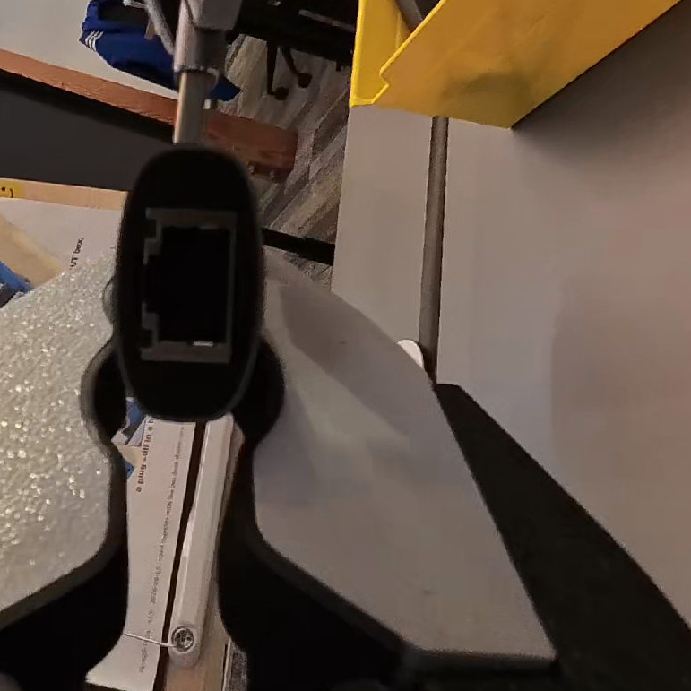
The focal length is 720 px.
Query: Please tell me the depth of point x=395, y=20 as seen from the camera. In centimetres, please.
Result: That's 46.2cm.
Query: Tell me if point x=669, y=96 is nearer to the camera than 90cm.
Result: Yes.
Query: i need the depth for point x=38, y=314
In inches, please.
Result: Maybe 3.9in.
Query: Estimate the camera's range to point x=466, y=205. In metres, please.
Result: It's about 0.503m away.
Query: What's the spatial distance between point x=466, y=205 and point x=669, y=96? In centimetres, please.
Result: approx 15.3cm
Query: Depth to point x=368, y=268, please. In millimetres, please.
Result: I'd estimate 617mm.
